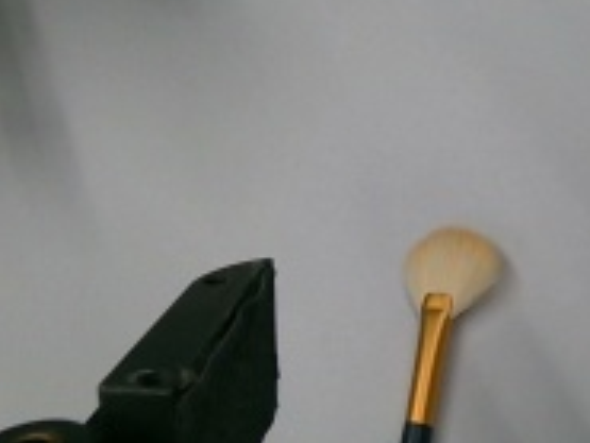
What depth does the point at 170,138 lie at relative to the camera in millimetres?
247

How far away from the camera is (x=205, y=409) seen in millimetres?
75

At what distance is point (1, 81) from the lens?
0.942ft

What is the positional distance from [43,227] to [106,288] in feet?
0.121

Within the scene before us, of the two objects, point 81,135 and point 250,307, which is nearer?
point 250,307

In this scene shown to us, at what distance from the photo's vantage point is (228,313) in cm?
8.5

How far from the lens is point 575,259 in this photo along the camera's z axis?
179mm

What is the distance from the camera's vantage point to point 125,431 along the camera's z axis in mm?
70

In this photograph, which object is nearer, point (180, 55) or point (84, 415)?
point (84, 415)

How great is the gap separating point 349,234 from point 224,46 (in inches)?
3.70

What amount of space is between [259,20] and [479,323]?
141 mm

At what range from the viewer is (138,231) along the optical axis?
0.762 ft

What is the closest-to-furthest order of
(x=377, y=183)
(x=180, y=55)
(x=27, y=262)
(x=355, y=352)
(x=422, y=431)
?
(x=422, y=431)
(x=355, y=352)
(x=377, y=183)
(x=27, y=262)
(x=180, y=55)

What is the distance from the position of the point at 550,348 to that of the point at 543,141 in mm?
64

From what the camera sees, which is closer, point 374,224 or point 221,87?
point 374,224

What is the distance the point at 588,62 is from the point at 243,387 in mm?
170

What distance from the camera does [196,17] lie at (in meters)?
0.270

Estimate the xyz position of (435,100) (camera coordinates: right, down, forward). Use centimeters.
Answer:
(4.5, -3.8, 21.8)

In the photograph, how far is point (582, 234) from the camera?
181 mm

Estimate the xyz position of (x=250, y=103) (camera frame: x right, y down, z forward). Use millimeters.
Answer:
(-14, -40, 242)

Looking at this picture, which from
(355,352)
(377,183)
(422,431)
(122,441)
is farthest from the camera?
(377,183)

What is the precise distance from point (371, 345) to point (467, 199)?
0.051m

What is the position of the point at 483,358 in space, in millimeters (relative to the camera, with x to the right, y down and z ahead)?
(49, 36, 175)
